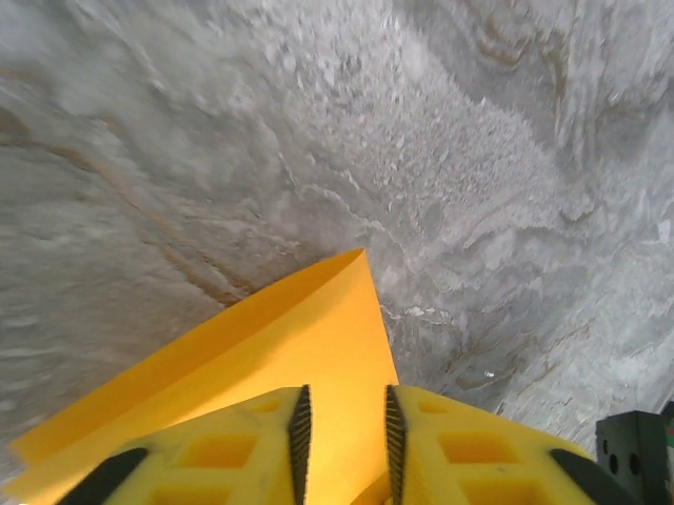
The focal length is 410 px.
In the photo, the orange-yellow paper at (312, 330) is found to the left of the gripper.
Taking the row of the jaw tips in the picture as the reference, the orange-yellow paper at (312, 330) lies above it.
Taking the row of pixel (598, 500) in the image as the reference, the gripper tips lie above it.
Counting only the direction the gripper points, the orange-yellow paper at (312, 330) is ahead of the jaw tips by 0.032 m.
